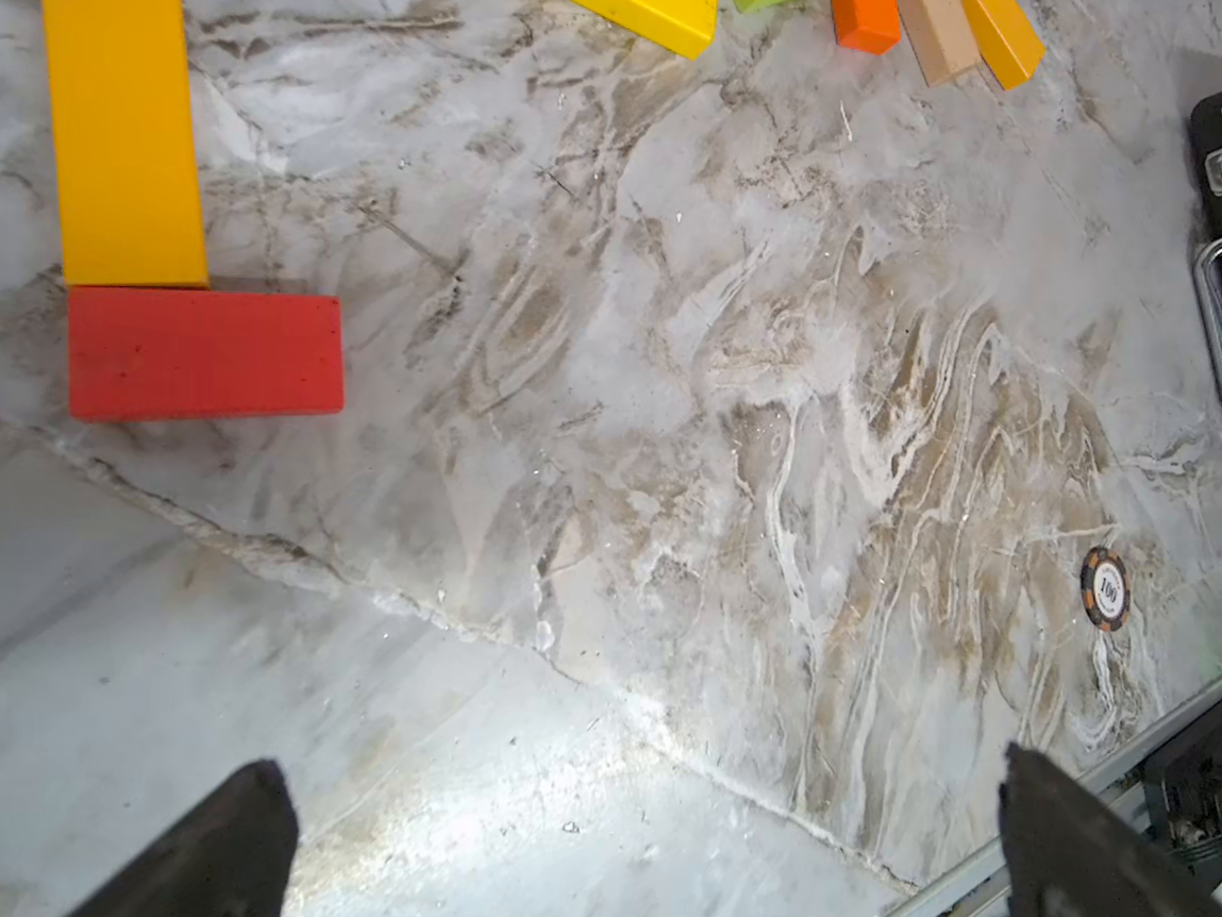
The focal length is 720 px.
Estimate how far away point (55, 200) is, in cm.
18.4
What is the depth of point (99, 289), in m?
0.173
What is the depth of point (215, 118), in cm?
20.5
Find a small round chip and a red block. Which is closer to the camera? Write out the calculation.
Small round chip: at (1105, 585), depth: about 38.3 cm
Red block: at (169, 354), depth: about 17.9 cm
Comparison: 17.9 < 38.3
Closer to the camera: red block
